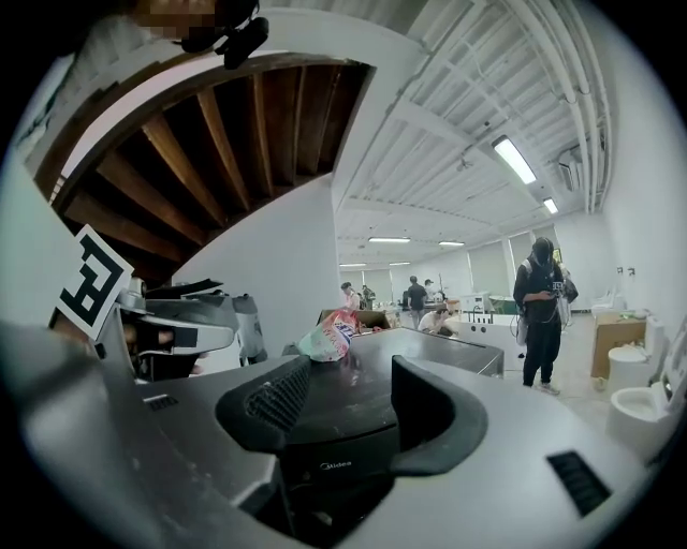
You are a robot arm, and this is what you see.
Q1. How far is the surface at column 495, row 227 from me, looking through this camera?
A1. Around 3.82 metres.

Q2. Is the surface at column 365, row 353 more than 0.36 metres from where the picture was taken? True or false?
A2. True.

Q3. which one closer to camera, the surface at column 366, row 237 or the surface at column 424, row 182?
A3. The surface at column 424, row 182 sits closer.

